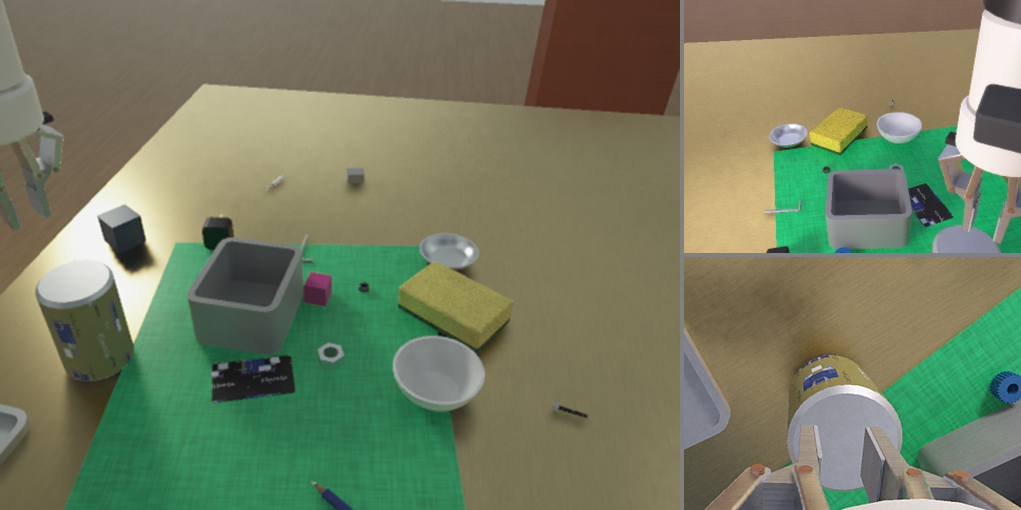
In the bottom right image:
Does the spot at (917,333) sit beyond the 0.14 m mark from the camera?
Yep

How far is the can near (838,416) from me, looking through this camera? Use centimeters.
23

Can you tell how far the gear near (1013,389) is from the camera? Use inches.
14

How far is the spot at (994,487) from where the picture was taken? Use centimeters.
39

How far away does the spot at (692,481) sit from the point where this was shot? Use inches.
14

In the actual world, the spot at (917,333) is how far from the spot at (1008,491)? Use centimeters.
18

